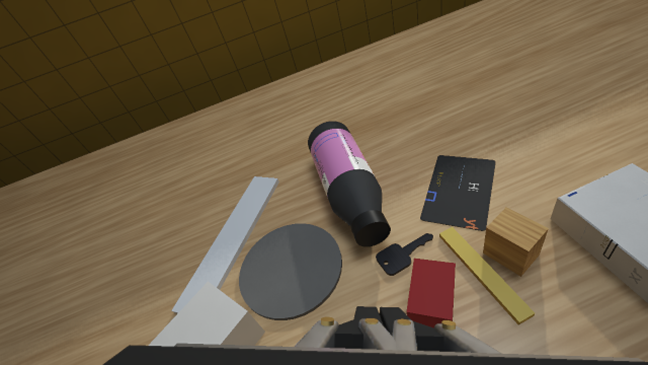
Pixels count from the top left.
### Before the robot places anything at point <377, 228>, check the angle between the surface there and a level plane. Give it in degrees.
90 degrees.

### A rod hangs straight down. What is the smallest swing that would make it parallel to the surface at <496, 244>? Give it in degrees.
0 degrees.

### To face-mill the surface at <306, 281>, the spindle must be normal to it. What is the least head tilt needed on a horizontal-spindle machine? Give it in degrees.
90 degrees.

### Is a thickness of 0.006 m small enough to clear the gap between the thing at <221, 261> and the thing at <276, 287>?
Yes.

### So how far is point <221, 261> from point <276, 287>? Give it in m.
0.066 m.

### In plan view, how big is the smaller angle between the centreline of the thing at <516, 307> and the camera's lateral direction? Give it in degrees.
67 degrees.

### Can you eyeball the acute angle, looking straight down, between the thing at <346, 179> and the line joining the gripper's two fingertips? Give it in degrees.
73 degrees.

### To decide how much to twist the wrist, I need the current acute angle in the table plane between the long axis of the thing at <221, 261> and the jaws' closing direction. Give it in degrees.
73 degrees.

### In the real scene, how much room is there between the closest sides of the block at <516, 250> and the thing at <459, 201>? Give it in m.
0.011 m.

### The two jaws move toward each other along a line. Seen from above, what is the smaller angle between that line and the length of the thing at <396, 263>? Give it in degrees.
29 degrees.

